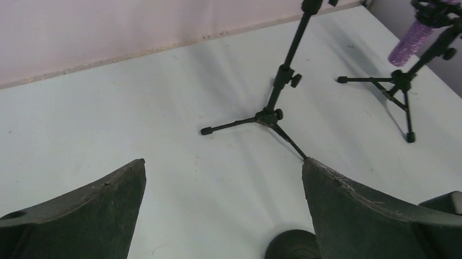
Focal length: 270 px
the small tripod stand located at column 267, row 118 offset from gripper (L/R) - 7.7 cm to the right
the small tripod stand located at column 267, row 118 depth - 48.5 cm
